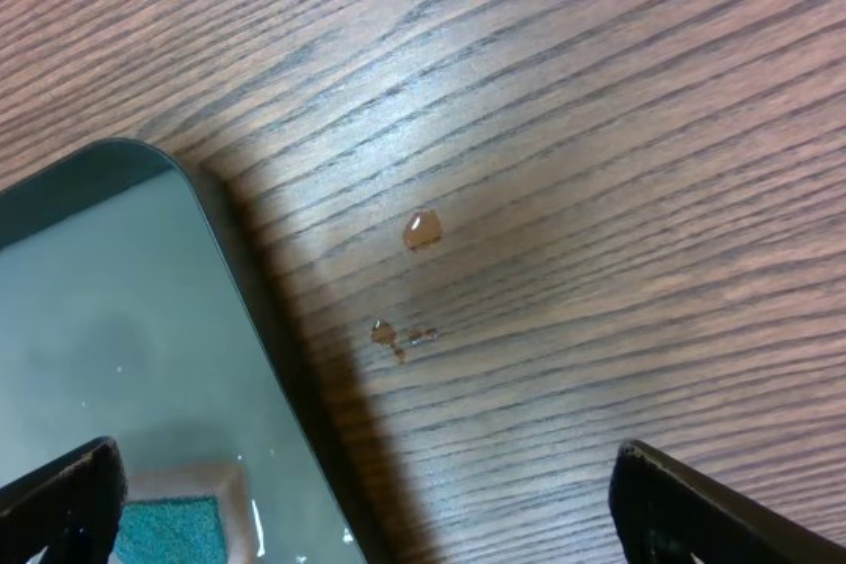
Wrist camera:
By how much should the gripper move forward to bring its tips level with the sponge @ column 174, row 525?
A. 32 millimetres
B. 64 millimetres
B. 64 millimetres
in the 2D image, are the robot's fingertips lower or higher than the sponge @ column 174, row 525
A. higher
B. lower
A. higher
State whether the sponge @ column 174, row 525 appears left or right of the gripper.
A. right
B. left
B. left
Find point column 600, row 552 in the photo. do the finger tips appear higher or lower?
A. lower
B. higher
B. higher
